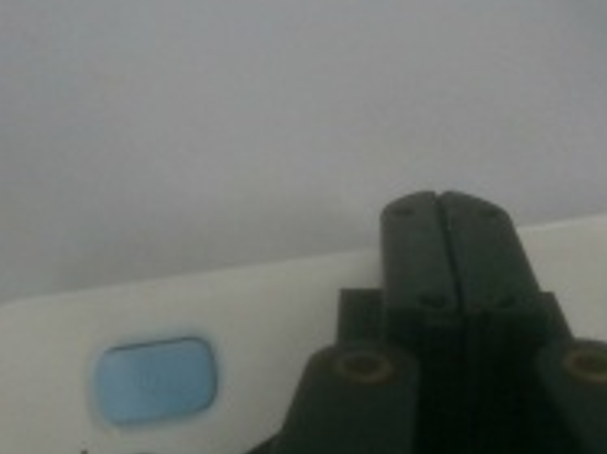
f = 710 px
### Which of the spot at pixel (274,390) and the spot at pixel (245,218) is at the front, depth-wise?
spot at pixel (274,390)

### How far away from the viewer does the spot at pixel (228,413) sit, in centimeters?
11.2

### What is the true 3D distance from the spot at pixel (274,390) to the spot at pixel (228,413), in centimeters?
0.8

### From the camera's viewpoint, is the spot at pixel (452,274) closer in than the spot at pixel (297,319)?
Yes

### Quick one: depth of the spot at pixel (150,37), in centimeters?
15.0

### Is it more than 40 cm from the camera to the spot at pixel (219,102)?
No

